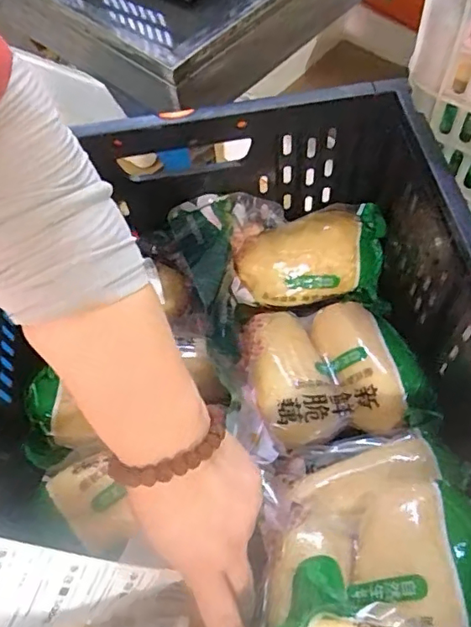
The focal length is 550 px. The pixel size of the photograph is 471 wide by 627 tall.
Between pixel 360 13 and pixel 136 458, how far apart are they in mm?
1342

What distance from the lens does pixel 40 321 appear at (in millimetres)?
318

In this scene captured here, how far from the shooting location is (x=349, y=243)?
55.2 centimetres

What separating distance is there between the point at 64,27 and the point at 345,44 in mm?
1022

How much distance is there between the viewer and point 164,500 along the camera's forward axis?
0.336 meters

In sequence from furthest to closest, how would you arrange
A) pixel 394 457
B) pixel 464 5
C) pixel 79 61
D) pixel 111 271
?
1. pixel 79 61
2. pixel 394 457
3. pixel 464 5
4. pixel 111 271

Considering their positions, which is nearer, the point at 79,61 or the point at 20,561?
the point at 20,561

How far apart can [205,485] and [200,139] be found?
11.56 inches

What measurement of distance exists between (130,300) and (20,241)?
0.213 feet

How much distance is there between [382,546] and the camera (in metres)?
0.379

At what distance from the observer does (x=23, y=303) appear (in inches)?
12.34

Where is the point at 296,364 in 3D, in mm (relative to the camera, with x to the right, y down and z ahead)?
(57, 46, 502)

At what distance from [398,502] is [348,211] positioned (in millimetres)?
309

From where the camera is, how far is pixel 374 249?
0.578m

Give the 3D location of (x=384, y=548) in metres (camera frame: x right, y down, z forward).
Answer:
(0.103, 0.160, 0.377)

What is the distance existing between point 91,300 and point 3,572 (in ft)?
0.520

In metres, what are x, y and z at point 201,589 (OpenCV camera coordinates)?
(-0.019, 0.167, 0.343)

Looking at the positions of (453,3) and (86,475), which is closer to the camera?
(453,3)

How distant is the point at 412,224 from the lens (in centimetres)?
48.5

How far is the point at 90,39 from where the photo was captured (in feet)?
1.918

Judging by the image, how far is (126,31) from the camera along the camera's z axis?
54.8 centimetres

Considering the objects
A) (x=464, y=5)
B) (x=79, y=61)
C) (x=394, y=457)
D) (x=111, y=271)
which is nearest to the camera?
(x=111, y=271)

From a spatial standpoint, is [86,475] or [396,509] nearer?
[396,509]
